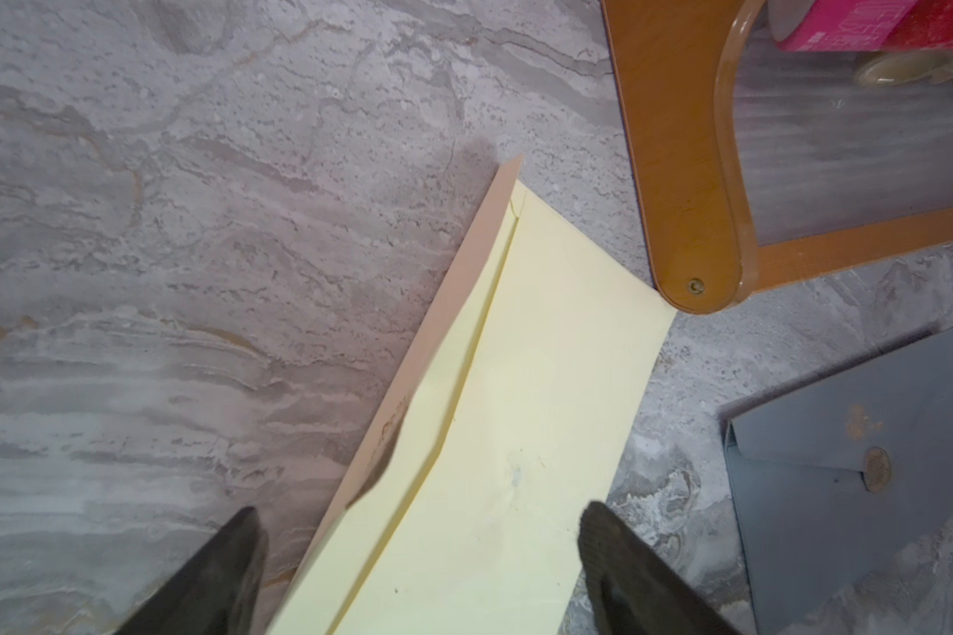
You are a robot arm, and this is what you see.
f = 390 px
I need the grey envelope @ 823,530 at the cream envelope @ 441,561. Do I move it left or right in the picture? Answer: left
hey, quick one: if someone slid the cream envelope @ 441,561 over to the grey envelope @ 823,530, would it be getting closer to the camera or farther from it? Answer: farther
